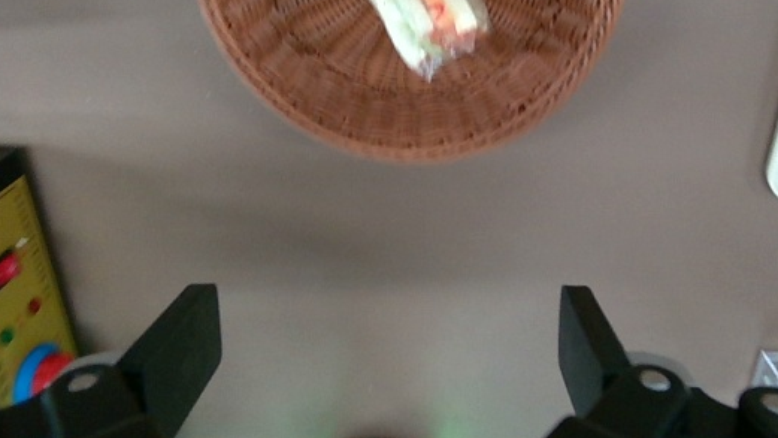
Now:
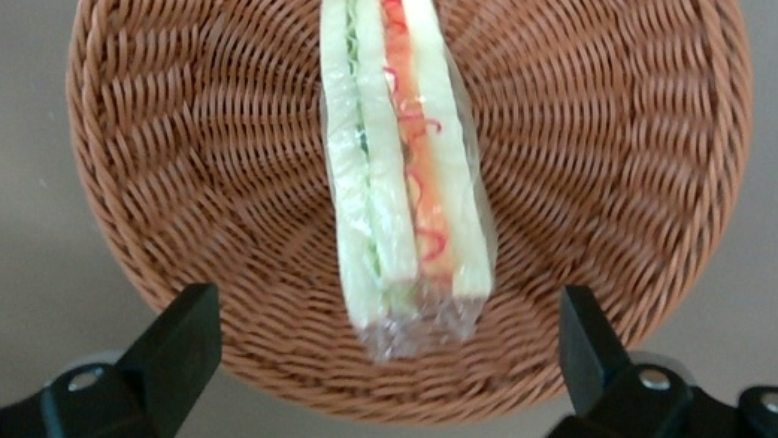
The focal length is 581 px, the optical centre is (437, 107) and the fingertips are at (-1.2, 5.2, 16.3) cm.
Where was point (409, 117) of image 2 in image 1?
out of view
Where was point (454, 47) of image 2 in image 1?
out of view
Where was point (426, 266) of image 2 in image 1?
[437, 23]
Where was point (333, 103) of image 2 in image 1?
out of view
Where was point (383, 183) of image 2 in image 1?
out of view
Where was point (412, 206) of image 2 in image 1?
out of view
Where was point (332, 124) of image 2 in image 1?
out of view
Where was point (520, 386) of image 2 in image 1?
[541, 100]
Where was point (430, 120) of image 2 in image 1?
out of view
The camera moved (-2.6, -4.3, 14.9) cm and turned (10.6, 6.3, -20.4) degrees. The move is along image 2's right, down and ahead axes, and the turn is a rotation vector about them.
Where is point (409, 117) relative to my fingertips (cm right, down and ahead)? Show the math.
Match in image 1: out of view, so can't triangulate
Depth by eye ≈ 21.4 cm
Right of the camera = (x − centre x) × depth / focal length = (409 − 437) × 21.4 / 581 = -1.0 cm
Down from the camera = (y − centre y) × depth / focal length = (117 − 107) × 21.4 / 581 = 0.4 cm
Offset = (right, down, depth) − fingertips = (-1.0, 0.4, 21.4) − (-1.2, 5.2, 16.3) = (0.2, -4.8, 5.1) cm
Would the fingertips close on that exact spot? no
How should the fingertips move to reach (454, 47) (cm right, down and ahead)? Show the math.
Match in image 1: out of view, so can't triangulate
Depth by eye ≈ 28.2 cm
Right of the camera = (x − centre x) × depth / focal length = (454 − 437) × 28.2 / 581 = 0.8 cm
Down from the camera = (y − centre y) × depth / focal length = (47 − 107) × 28.2 / 581 = -2.9 cm
Offset = (right, down, depth) − fingertips = (0.8, -2.9, 28.2) − (-1.2, 5.2, 16.3) = (2.0, -8.1, 11.9) cm
Would the fingertips close on that exact spot? no
